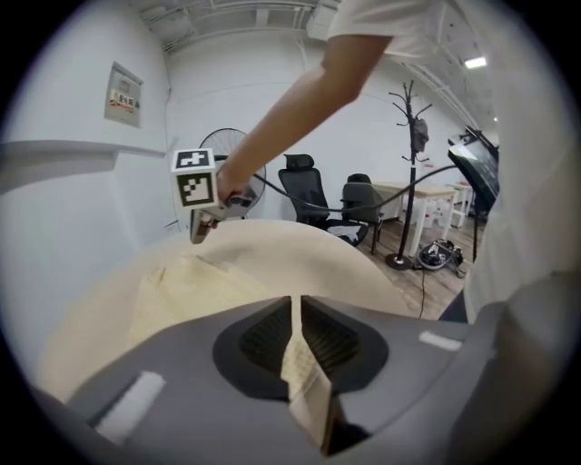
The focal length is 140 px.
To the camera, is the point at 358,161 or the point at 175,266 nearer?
the point at 175,266

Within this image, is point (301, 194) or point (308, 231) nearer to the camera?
point (308, 231)

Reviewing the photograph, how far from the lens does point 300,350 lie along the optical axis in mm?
116

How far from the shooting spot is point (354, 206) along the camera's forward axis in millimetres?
1243

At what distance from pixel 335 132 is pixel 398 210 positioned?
1.870 m

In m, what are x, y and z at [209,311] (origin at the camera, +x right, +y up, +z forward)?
(-0.127, -0.125, 0.167)

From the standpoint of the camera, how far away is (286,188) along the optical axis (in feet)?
3.601

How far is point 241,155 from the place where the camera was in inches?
7.28

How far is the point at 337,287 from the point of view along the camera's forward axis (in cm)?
20.4

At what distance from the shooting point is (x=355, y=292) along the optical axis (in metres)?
0.186

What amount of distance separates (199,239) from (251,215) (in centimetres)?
138.0

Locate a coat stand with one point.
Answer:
[411, 182]

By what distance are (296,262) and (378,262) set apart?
4.795ft

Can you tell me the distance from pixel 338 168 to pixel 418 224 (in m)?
1.187

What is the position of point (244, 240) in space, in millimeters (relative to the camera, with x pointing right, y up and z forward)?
(-155, -36, 415)

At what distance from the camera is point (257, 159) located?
0.189 m

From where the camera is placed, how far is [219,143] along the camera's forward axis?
917mm
